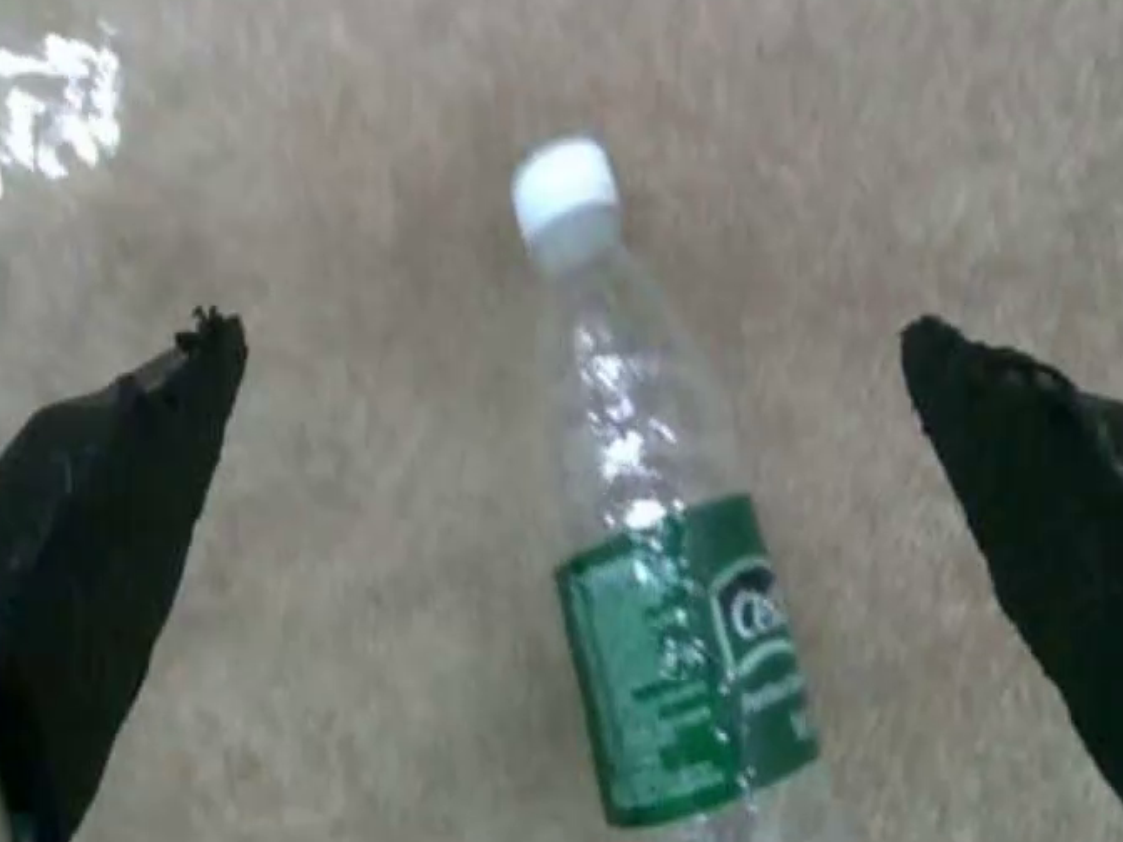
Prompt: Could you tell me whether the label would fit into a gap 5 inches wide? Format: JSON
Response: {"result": true}

